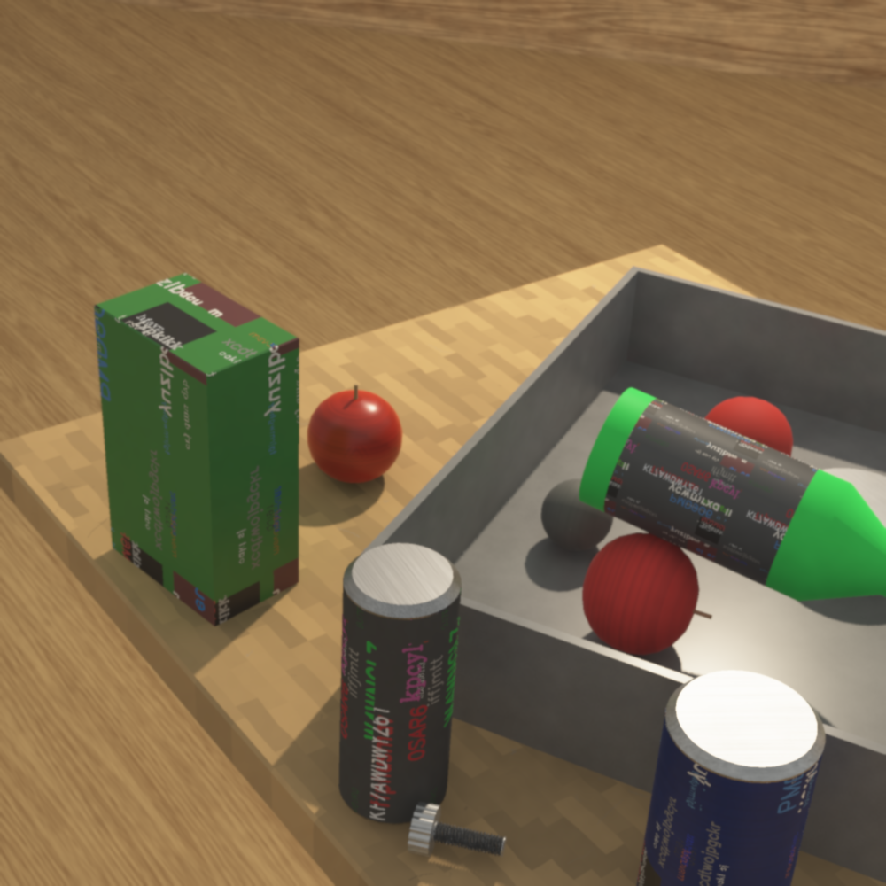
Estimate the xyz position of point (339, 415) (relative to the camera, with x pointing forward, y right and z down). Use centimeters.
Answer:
(98.0, -6.3, -1.6)

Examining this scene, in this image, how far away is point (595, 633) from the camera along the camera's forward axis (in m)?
0.869

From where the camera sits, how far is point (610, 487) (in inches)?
33.20

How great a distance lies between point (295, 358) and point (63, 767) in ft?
3.614

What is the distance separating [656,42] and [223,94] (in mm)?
1057

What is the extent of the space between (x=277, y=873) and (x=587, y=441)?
82.0 centimetres

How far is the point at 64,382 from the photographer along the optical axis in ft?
8.197

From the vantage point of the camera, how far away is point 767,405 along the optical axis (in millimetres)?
992

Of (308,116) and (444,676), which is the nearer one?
(444,676)

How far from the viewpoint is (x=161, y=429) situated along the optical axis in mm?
849

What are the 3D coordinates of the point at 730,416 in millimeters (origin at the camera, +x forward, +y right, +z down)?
(983, 176, -16)

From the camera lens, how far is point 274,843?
172.2 centimetres

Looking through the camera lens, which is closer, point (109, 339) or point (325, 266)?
point (109, 339)

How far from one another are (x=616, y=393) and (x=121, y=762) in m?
0.937

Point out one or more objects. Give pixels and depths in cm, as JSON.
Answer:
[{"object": "can", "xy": [397, 680], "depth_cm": 71.4}, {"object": "ball", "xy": [573, 518], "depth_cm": 93.0}]

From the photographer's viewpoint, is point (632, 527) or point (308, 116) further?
point (308, 116)

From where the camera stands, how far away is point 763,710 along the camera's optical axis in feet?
2.194

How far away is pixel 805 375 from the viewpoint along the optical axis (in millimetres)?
1093
